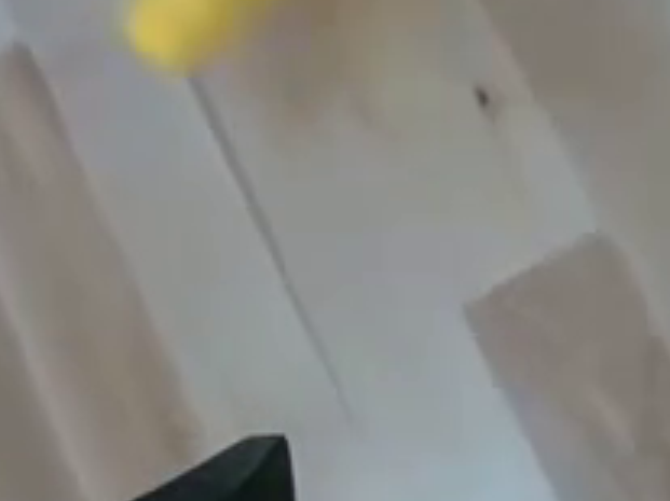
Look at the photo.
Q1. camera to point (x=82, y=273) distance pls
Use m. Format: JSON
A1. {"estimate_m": 0.342}

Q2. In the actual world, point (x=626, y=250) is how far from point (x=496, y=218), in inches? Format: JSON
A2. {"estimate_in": 1.5}

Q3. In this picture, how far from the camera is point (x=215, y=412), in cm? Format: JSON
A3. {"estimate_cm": 32.0}

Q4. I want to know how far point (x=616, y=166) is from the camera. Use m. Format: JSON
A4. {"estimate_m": 0.283}

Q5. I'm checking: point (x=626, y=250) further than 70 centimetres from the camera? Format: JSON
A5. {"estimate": false}

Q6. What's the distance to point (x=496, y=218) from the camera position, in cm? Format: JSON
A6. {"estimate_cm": 29.4}

